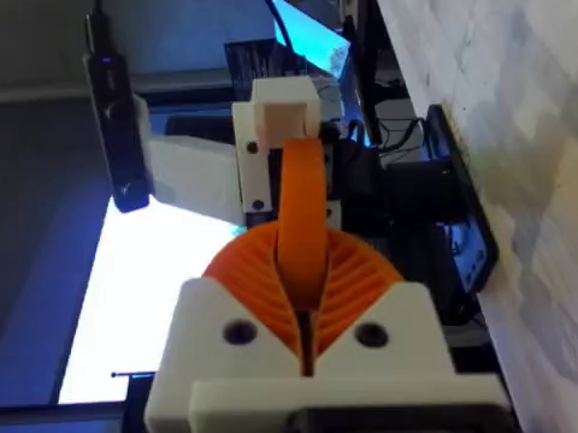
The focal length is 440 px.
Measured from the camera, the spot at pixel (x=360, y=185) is 346 mm away.
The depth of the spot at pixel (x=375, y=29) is 995 mm.
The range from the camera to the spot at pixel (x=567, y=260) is 226 mm.
